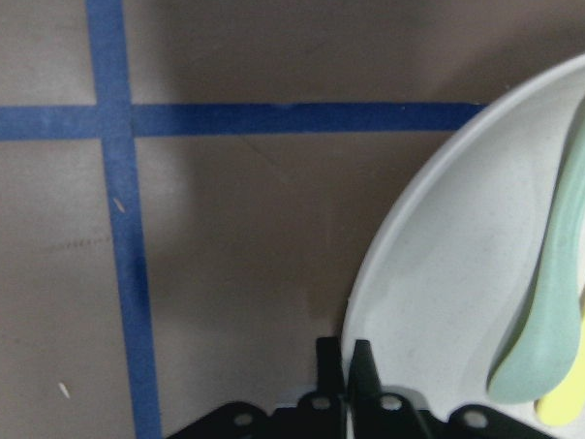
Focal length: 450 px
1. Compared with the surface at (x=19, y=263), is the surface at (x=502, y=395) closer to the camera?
no
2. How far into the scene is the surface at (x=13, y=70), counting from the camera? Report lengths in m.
0.136 m
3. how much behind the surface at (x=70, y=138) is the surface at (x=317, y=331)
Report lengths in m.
0.046 m
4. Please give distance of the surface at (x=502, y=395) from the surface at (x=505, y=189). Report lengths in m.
0.100 m
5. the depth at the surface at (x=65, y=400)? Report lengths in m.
0.178 m
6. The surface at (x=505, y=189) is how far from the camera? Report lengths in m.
0.164 m
